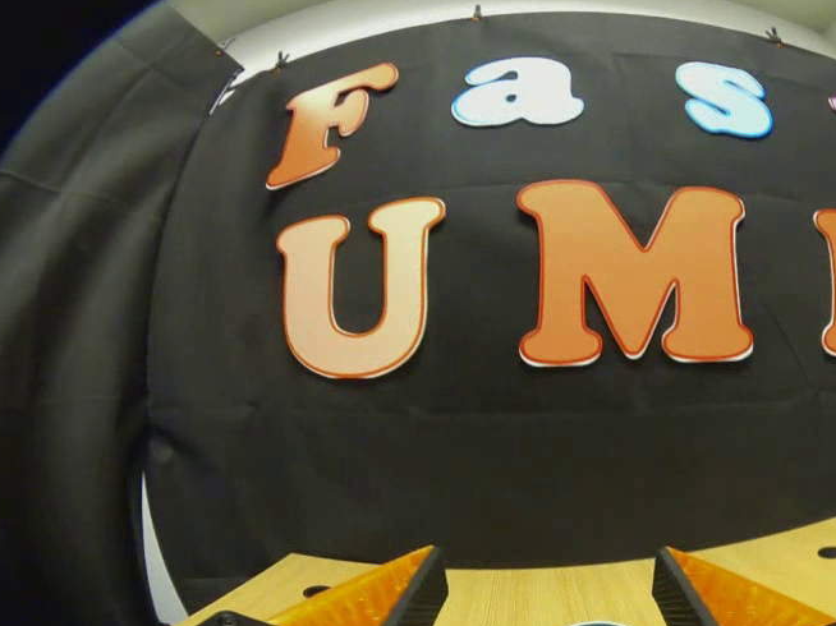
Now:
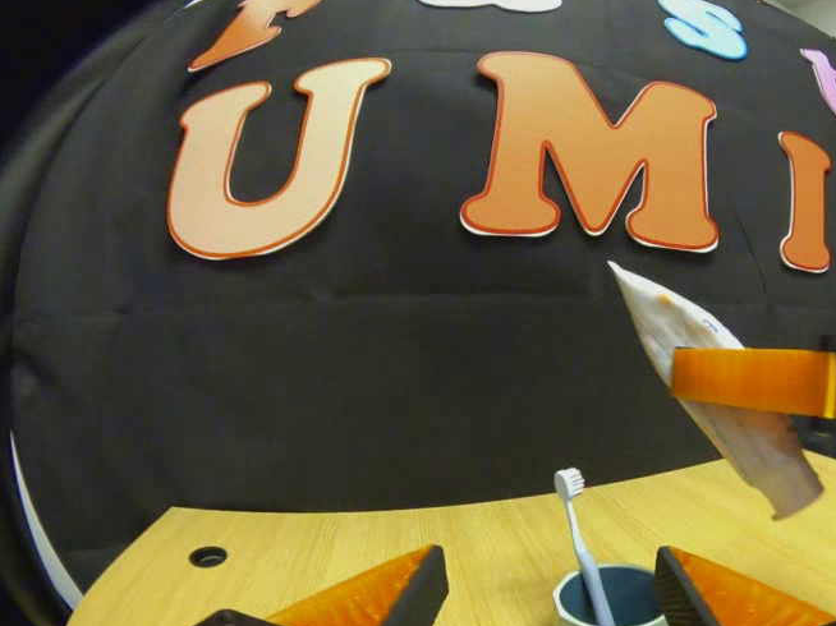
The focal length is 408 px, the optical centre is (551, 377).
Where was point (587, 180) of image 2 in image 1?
[624, 308]
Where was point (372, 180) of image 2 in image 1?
[445, 315]
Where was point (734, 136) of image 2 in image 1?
[765, 228]
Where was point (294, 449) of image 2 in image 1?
[397, 522]
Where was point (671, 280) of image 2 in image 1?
[710, 388]
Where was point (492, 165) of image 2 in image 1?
[541, 303]
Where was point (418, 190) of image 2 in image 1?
[483, 325]
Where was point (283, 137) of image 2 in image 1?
[368, 274]
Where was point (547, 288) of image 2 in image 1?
[597, 401]
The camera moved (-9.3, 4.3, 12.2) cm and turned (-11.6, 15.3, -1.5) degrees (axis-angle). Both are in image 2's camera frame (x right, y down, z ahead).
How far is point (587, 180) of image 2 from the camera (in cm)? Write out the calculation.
Match in image 1: (624, 308)
Lens distortion: too large to triangulate
Depth by eye ≈ 48.5 cm
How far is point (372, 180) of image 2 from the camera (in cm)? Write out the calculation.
Match in image 1: (445, 315)
Lens distortion: too large to triangulate
Depth by eye ≈ 40.8 cm
